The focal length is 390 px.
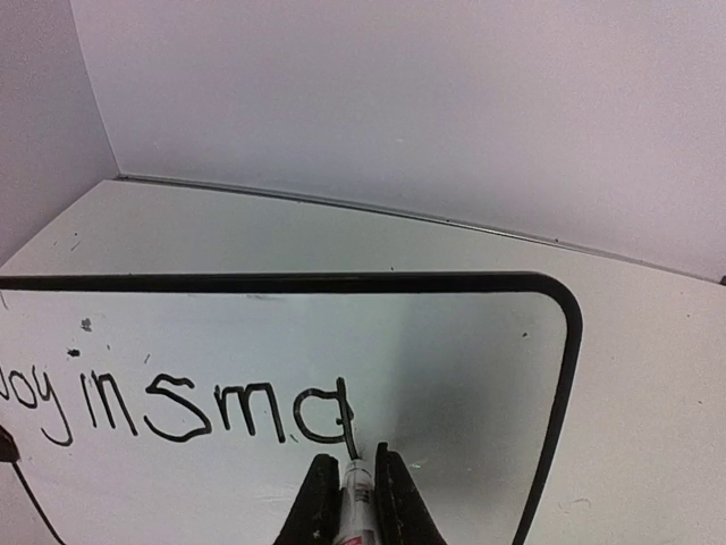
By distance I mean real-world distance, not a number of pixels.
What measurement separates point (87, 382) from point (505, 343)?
16.1 centimetres

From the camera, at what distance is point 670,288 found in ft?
1.234

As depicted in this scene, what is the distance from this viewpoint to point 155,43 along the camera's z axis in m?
0.497

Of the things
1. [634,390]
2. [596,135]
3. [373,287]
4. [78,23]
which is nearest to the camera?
[373,287]

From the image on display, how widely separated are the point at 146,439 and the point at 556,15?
487mm

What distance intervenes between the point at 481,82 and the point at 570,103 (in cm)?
10.6

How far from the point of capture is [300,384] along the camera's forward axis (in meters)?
0.123

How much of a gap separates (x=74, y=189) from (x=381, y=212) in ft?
2.003

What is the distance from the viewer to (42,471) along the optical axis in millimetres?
157

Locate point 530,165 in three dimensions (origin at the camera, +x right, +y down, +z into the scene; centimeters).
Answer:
(21.7, -13.2, 43.5)

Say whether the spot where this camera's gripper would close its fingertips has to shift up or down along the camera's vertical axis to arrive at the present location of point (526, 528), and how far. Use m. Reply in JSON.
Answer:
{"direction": "down", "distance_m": 0.061}

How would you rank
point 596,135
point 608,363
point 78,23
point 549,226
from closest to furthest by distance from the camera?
point 608,363 → point 596,135 → point 549,226 → point 78,23

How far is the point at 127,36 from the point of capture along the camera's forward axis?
503mm

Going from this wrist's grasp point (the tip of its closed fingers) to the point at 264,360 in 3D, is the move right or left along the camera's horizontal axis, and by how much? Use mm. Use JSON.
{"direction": "left", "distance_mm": 31}

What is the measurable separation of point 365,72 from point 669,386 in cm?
48.7

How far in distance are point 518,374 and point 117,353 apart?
144 millimetres

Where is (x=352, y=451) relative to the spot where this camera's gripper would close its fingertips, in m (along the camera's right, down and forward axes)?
(-0.003, 0.012, 0.035)

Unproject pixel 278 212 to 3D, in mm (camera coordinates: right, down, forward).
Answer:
(-105, -84, 534)

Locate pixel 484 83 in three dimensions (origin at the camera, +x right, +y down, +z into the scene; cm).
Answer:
(15.0, -21.6, 39.5)

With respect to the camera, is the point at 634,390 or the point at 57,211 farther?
the point at 57,211

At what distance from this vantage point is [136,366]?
12.8cm

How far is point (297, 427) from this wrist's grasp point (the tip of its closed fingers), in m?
0.040

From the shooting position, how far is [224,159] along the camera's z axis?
60.7cm

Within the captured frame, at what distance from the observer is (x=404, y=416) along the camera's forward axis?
0.404 ft

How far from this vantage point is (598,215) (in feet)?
1.429

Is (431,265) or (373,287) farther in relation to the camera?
(431,265)

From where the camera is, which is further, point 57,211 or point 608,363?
point 57,211
